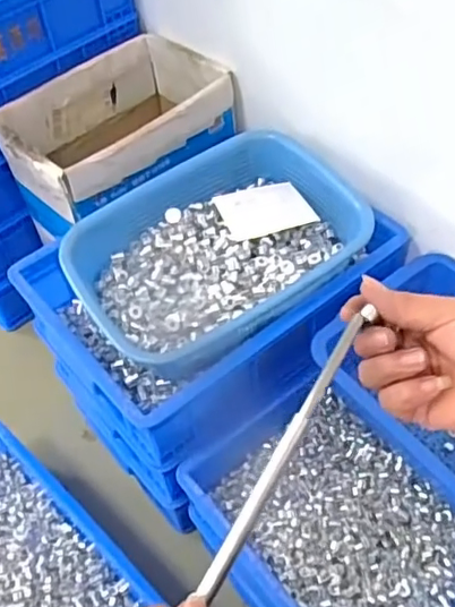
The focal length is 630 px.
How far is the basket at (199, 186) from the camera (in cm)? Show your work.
Endpoints: (100, 329), (329, 166)
True span ≈ 34.5 cm
Span in pixels = √((329 - 100)² + (329 - 166)²) = 281 px
Distance from the camera = focal length · true span / span in pixels = 630 · 34.5 / 281 = 77.3 cm
